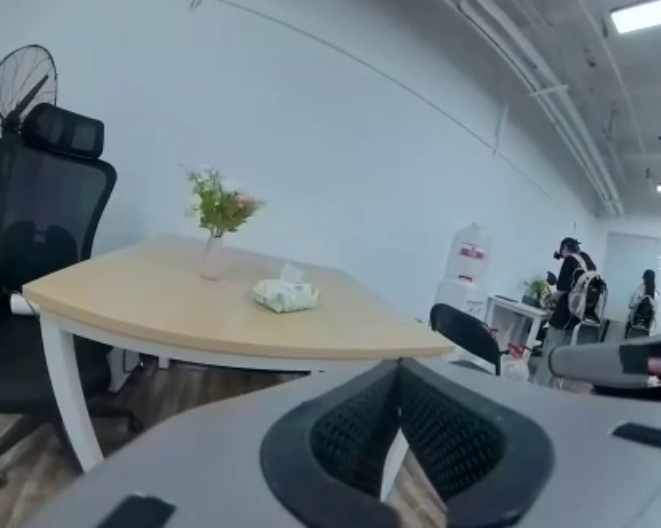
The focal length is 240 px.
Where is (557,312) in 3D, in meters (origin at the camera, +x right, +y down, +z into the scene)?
(1.805, 0.444, 1.402)

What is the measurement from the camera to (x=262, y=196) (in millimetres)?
1355

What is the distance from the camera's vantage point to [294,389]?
8.9cm

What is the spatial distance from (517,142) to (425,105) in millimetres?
1308

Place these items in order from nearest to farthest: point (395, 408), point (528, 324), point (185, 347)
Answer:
point (395, 408) → point (185, 347) → point (528, 324)

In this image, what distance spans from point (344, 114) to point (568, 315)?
7.434 ft

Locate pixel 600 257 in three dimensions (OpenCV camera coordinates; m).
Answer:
(5.022, -0.024, 2.766)

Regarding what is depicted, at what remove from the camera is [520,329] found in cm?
231.6

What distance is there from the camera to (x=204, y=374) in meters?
1.334

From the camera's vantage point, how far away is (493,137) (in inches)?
69.70

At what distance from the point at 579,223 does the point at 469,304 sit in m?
3.384

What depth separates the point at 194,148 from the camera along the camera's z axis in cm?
120.8

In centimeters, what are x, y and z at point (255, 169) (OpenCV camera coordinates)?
(-43.0, -51.4, 131.8)

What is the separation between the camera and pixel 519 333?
2.318m

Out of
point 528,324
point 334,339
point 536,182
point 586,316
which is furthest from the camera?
point 528,324

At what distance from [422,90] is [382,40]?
49.1 cm

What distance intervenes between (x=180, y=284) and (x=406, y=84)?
6.097 ft

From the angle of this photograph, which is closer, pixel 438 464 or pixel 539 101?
pixel 438 464

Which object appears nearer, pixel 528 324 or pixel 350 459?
pixel 350 459

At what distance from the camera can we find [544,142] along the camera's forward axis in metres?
2.032

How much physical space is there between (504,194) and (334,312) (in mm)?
2233

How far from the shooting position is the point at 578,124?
4.573 feet

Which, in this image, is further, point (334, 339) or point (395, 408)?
point (334, 339)
